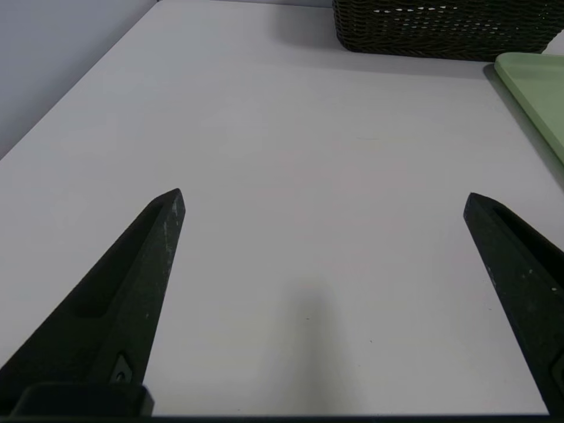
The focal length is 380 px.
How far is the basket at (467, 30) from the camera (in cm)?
40.5
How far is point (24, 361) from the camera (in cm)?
6.3
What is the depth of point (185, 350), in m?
0.180
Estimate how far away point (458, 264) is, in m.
0.224
